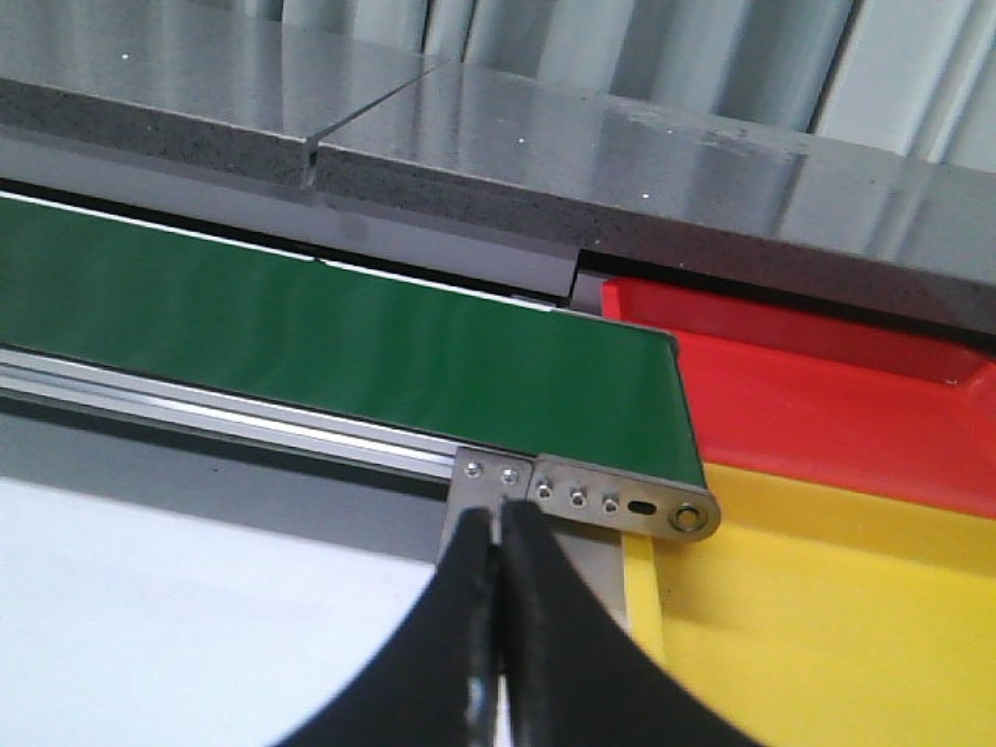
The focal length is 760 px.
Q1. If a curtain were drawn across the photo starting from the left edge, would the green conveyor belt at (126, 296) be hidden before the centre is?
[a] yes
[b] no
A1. a

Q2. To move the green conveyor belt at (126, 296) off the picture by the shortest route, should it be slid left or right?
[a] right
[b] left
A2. b

